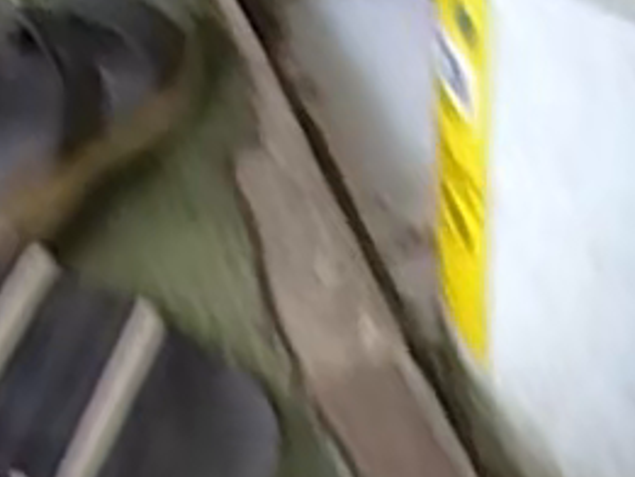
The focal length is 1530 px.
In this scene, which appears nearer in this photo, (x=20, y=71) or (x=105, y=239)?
(x=105, y=239)

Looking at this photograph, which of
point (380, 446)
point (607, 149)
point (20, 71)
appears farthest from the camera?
point (20, 71)

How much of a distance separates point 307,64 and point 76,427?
631 millimetres

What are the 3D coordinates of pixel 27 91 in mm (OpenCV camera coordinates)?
(-158, -81, 854)

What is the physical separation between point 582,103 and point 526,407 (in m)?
0.196

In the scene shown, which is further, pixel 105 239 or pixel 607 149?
pixel 105 239

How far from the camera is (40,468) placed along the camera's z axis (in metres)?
0.630

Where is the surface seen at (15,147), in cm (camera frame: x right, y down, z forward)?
(-16.1, -4.9, 83.2)

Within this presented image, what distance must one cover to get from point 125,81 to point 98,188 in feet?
0.297

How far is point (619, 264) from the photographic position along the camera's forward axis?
25.14 inches

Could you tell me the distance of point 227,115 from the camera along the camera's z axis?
862 millimetres

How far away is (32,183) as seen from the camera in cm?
77.7

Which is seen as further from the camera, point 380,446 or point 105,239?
point 105,239

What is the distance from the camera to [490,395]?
29.75 inches

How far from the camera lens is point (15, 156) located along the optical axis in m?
0.820

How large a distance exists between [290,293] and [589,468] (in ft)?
0.557

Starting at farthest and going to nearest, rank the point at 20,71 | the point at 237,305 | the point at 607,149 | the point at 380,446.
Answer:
1. the point at 20,71
2. the point at 237,305
3. the point at 380,446
4. the point at 607,149

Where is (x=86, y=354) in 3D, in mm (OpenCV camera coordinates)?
(-93, 47, 626)

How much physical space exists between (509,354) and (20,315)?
23.1cm

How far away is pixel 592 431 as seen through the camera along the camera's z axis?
2.324 ft

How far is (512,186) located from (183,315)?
0.171 m

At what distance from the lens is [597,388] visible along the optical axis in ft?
2.268

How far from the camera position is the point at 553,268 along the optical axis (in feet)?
2.209
